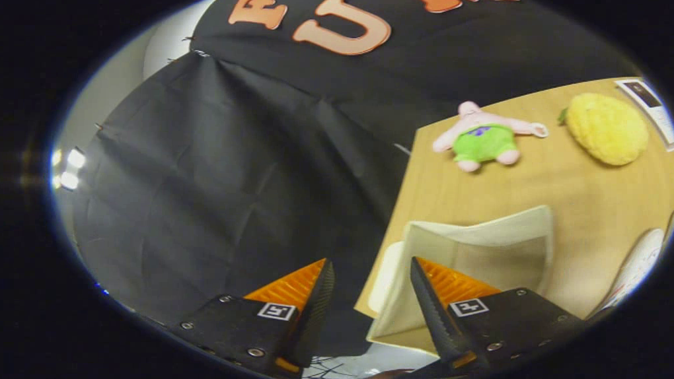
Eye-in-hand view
How far does the surface at [392, 246] sit from the surface at [278, 156] in mm? 543
What's the range from the camera to the surface at [211, 133] in mm? 647
Tell me how far into the scene the surface at [291, 109] sits, measured from the camera. Measure in mm. 782
Find the depth of the surface at [237, 131]. Measure in mm. 690
Report the depth value at the surface at [278, 156]. Measure in mm. 781
What's the range from the camera to the surface at [182, 191] in mm? 588
For this image, determine the depth of the surface at [392, 246]. Measure in mm. 504
Find the distance between the surface at [374, 234] and the camera. Measure in mm. 1015
